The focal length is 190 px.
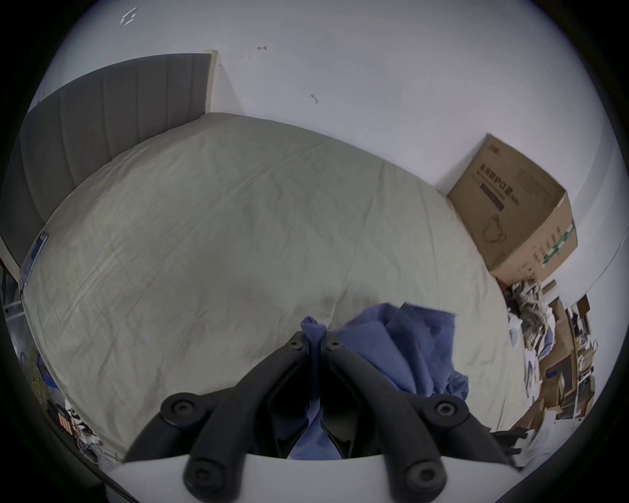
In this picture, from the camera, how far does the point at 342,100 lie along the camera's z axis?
68.8 centimetres

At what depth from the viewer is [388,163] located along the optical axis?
825 mm

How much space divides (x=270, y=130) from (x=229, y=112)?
392mm

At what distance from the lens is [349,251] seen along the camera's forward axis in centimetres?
34.3

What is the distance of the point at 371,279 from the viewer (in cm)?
31.8

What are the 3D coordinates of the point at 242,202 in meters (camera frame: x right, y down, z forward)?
(-0.143, -0.098, 0.341)

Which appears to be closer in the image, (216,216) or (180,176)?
(216,216)

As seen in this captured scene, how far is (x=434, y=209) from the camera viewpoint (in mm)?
657

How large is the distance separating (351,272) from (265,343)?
0.180 meters

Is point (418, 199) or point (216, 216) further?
point (418, 199)

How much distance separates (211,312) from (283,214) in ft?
0.731

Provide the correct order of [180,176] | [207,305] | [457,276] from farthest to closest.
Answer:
[457,276] > [180,176] > [207,305]

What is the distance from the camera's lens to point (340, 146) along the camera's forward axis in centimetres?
75.9

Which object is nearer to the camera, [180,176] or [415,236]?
[180,176]

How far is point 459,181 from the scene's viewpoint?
838mm

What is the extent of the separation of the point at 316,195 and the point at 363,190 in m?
0.176

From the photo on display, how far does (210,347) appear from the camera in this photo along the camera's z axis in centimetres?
18.0

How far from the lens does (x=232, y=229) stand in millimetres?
294

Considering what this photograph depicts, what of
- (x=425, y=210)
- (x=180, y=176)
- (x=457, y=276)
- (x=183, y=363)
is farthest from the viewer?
(x=425, y=210)

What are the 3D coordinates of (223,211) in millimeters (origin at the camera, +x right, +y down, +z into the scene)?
(-168, -75, 313)

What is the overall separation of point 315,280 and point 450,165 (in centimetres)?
107.5

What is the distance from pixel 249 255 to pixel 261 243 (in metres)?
0.030

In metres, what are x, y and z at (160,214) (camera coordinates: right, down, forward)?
(-0.287, -0.070, 0.263)
